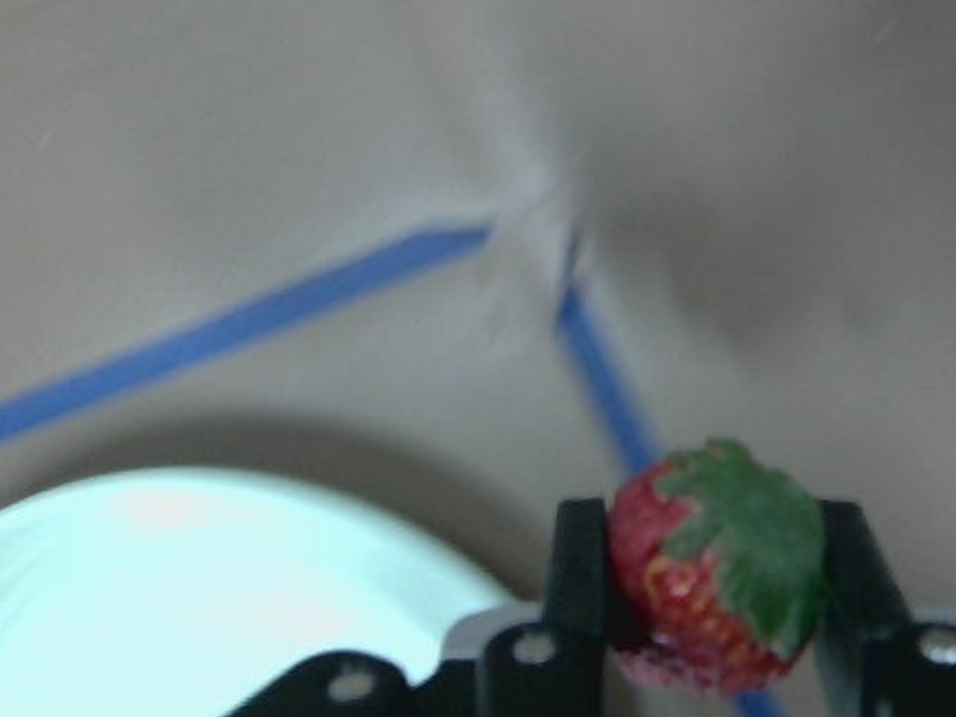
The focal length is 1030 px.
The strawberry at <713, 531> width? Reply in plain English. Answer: Looks like 0.027 metres.
